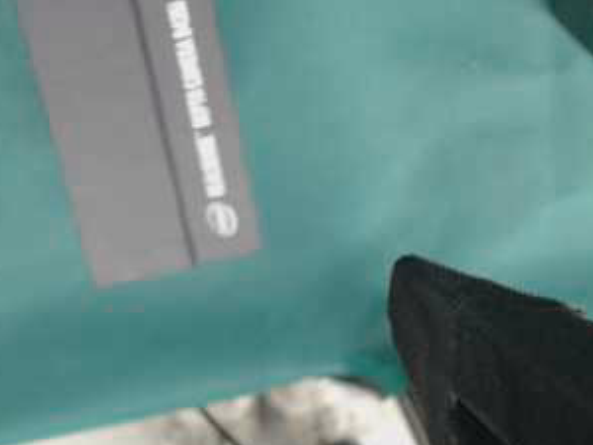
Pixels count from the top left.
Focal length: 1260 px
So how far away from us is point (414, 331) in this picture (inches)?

6.1 in, roughly.

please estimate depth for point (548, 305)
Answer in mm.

I'd say 141 mm.

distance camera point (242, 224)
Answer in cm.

Approximately 36.7 cm.

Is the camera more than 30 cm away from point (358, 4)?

Yes

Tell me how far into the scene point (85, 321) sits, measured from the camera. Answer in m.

I'd estimate 0.471 m.

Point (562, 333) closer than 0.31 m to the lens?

Yes

